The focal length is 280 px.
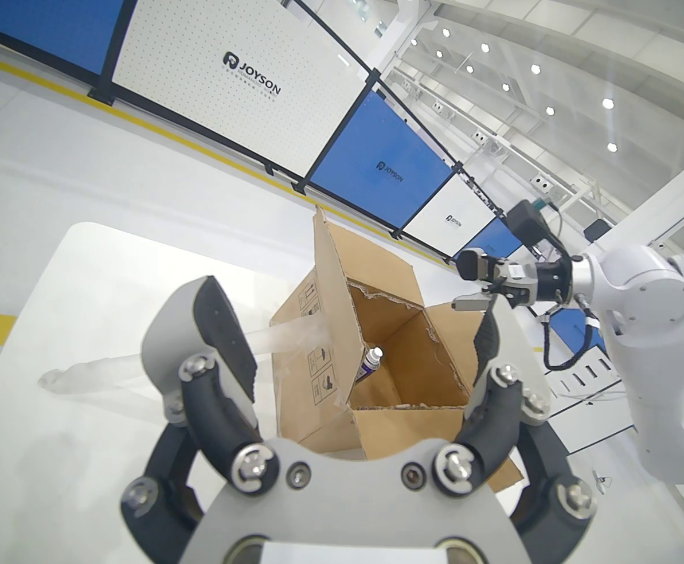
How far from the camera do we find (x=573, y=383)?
2.319m

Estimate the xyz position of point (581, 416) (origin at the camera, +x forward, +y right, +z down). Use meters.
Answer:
(2.232, 2.152, 1.217)

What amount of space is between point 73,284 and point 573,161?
7584 millimetres

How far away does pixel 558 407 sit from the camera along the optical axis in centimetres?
237.5

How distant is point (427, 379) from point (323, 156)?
233.7 centimetres

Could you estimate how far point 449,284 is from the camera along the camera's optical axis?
354.0cm

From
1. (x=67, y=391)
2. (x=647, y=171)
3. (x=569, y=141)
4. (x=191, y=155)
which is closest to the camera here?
(x=67, y=391)

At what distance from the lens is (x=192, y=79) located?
1815 mm

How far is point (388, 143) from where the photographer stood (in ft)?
8.290

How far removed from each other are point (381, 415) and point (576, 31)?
6783 mm

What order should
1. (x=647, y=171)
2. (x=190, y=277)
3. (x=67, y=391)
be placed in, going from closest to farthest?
(x=67, y=391) < (x=190, y=277) < (x=647, y=171)

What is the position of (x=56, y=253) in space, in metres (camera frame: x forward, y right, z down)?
(0.377, -0.400, -0.040)

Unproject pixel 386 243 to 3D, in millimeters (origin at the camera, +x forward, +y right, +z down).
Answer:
(3098, 512, -440)

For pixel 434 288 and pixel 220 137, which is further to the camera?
pixel 434 288

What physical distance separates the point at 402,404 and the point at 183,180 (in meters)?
1.808

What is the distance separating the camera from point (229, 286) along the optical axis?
1.749ft

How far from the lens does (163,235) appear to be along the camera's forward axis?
4.317 ft

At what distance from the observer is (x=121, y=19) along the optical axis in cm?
148.1

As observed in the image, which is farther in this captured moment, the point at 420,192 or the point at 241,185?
the point at 420,192

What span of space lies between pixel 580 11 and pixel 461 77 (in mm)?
2631

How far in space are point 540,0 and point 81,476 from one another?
24.335 feet

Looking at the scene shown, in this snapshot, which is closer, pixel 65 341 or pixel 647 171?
pixel 65 341

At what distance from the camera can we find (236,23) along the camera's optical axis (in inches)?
65.31
